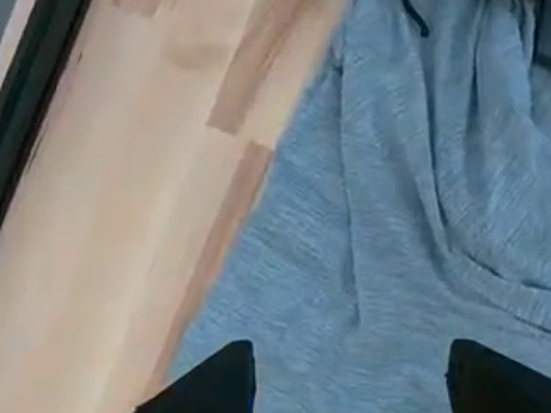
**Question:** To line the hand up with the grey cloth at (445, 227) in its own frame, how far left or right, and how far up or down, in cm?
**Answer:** Right: 6.3 cm / down: 2.2 cm.

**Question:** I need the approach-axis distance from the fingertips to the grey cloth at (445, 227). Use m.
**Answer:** 0.191 m.

